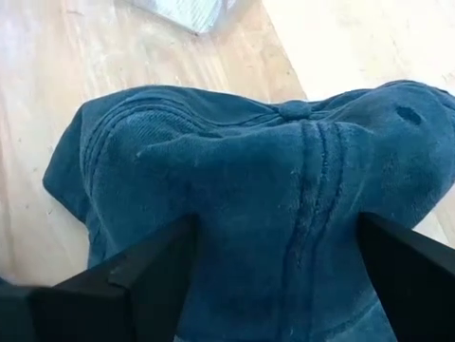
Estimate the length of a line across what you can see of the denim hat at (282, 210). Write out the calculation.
Actual size ≈ 16.5 cm
Edges: (70, 210), (428, 210)
Size in pixels = 428 − 70 = 358 px
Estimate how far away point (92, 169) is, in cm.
11.5
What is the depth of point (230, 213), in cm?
10.2
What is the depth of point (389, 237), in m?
0.085
